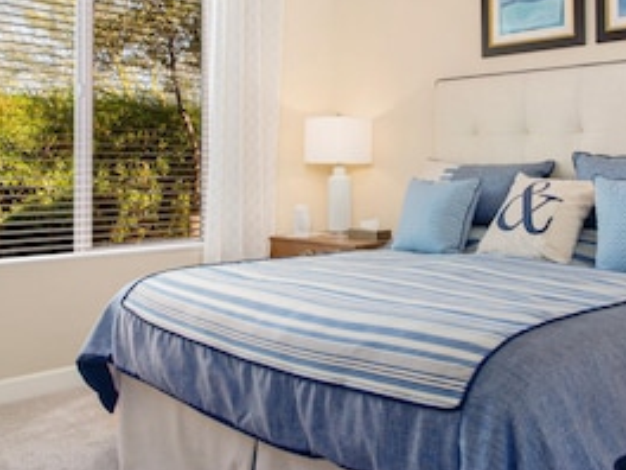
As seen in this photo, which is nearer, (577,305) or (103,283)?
(577,305)

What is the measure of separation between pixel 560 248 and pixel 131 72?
95.8 inches

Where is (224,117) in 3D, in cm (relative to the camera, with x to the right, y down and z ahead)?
(-48, -66, 409)

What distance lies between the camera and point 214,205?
4.11 m

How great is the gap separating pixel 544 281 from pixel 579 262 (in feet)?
1.78

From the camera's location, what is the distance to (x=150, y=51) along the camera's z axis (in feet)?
13.2

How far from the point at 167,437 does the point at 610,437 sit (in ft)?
4.84

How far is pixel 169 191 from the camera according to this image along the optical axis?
4186 millimetres

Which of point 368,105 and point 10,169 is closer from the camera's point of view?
point 10,169

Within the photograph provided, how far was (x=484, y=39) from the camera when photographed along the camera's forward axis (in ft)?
12.6

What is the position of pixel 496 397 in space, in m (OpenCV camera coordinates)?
(0.37, 0.32, 1.47)

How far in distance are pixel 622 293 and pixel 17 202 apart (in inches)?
110

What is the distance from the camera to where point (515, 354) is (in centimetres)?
155

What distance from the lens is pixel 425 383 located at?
1.60 metres

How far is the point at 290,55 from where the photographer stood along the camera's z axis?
453 centimetres

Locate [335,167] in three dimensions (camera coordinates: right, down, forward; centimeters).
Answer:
(16, -44, 467)

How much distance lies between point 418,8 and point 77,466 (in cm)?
296

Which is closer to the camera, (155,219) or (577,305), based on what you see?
(577,305)

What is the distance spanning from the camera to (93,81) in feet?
12.6

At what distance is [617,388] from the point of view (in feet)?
5.45

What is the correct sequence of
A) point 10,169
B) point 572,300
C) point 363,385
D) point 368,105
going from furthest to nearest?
1. point 368,105
2. point 10,169
3. point 572,300
4. point 363,385

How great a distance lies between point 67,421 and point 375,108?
2.44 m

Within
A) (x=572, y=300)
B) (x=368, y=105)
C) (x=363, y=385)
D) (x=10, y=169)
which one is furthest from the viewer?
(x=368, y=105)
